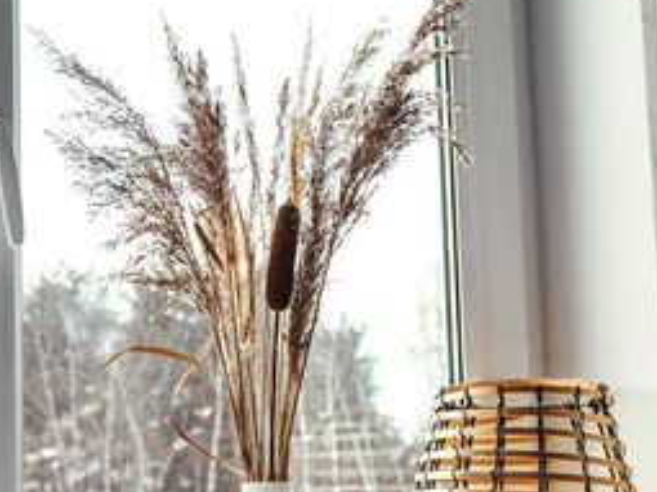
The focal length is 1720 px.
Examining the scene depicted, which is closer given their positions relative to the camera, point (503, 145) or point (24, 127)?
point (24, 127)

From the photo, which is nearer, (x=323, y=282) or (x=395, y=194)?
(x=323, y=282)

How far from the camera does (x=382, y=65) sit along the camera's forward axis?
181cm

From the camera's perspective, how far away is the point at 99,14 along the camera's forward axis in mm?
1715

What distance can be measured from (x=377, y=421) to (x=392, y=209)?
0.77ft

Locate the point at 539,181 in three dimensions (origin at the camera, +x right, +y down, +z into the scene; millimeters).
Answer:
(237, -72, 1957)

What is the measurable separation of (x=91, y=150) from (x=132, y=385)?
10.5 inches

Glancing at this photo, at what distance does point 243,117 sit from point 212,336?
0.68 ft

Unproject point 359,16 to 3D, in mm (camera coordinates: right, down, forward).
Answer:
(33, -250, 1893)

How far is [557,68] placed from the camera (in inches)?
76.9

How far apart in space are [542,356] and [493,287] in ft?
0.32

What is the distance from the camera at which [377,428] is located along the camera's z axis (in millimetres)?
1812

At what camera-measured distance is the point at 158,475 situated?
5.45 feet

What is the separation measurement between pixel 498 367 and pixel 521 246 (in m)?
0.14

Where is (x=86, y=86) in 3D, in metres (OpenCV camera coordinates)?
(-0.22, -0.14, 1.54)

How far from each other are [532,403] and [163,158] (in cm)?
53

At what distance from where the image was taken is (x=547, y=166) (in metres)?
1.95

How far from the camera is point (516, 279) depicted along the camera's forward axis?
191 centimetres

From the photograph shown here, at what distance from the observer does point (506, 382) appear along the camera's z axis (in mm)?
1633

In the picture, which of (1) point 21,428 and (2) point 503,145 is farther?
(2) point 503,145

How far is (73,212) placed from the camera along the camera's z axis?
1.65 metres
